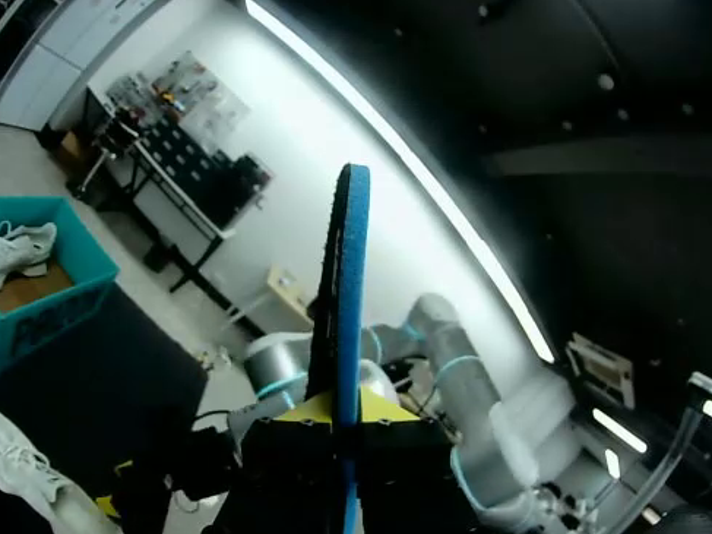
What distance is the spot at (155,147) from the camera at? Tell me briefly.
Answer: 2.24 m.
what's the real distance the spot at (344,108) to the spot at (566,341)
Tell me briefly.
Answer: Just about 4.19 m.
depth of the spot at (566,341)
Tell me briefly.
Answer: Maybe 3.58 m.
